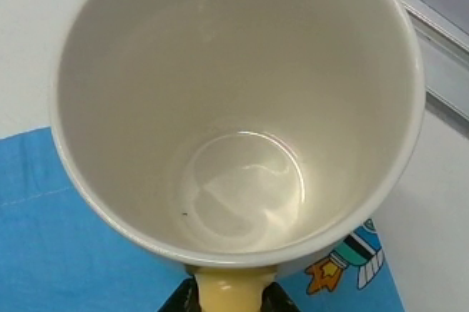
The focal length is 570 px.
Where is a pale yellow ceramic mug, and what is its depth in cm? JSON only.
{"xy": [239, 103], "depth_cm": 16.5}
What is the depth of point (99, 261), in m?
0.210
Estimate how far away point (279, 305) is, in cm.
11.9
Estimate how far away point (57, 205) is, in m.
0.216
